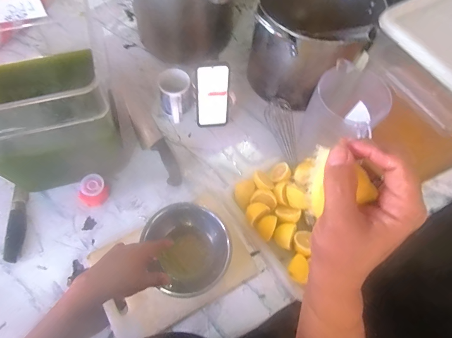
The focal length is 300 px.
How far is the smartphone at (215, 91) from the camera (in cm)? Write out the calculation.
Edge pixels: (212, 64), (212, 126)
Actual span parallel to the image plane ≈ 14.9 cm
Apparent span = 126 - 64 = 62 px
Distance = focal length · actual span / apparent span = 300 · 14.9 / 62 = 72.1 cm
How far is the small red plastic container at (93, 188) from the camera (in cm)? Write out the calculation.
Edge pixels: (93, 173), (93, 206)
Actual span parallel to the image plane ≈ 7.4 cm
Apparent span = 206 - 173 = 33 px
Distance = focal length · actual span / apparent span = 300 · 7.4 / 33 = 67.3 cm
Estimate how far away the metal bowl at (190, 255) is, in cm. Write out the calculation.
Edge pixels: (185, 202), (185, 297)
Actual span parallel to the image plane ≈ 19.0 cm
Apparent span = 297 - 202 = 95 px
Distance = focal length · actual span / apparent span = 300 · 19.0 / 95 = 60.0 cm
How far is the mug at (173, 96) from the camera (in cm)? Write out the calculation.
Edge pixels: (170, 68), (178, 123)
Actual span parallel to the image plane ≈ 13.8 cm
Apparent span = √((178 - 170)² + (123 - 68)²) = 56 px
Distance = focal length · actual span / apparent span = 300 · 13.8 / 56 = 73.9 cm
